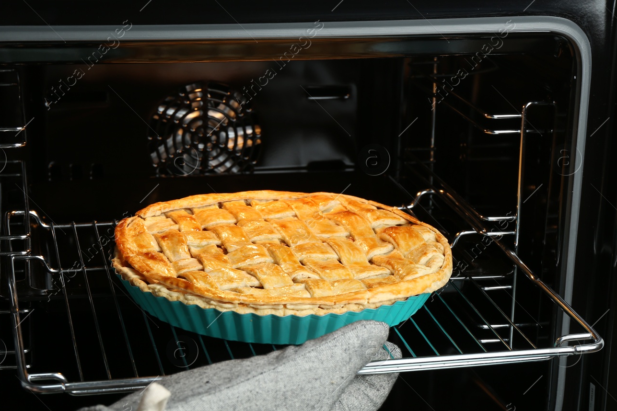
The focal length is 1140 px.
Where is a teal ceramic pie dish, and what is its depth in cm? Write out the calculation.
Location: (264, 323)
Opposite edges: (126, 291), (407, 319)
Size in pixels = √((407 − 126)² + (319 − 291)²) = 282 px
True size ≈ 25.3 cm
Distance = focal length × true size / size in pixels = 1140 × 25.3 / 282 = 102.3 cm
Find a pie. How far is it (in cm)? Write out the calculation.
Location: (280, 252)
Opposite edges: (117, 247), (450, 256)
Size in pixels = √((450 − 117)² + (256 − 247)²) = 333 px
True size ≈ 31.8 cm
Distance = focal length × true size / size in pixels = 1140 × 31.8 / 333 = 108.9 cm
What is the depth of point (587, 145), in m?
0.961
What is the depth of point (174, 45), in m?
0.907
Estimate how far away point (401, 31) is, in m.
0.920
